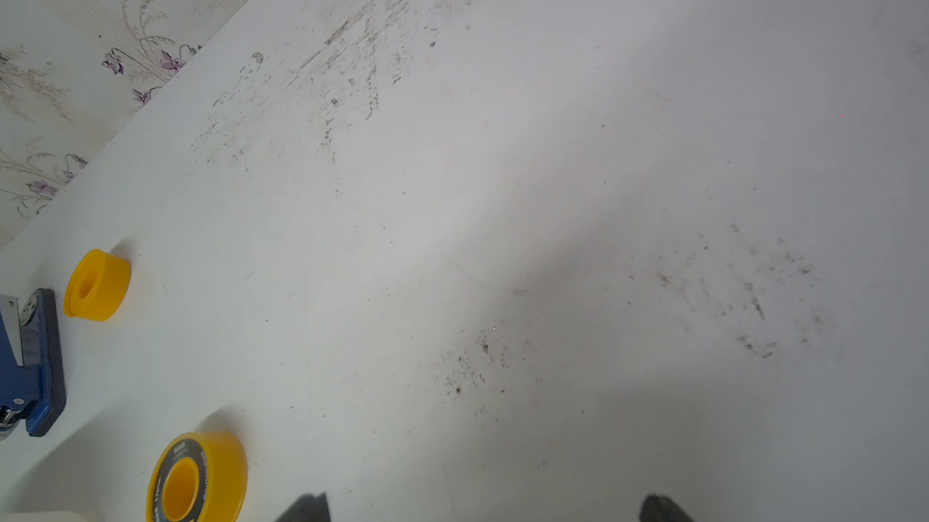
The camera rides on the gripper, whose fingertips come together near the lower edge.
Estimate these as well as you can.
How much do the fingers need to go left or right to get in line with the orange sealing tape spool near (x=199, y=479), in centimetres? Leave out the unit. Count right as positive. Answer: -14.6
Along the gripper's pointing direction, how far is the fingertip plane from the orange sealing tape spool near (x=199, y=479), in centimetres? Leave out the unit. Answer: 8.0
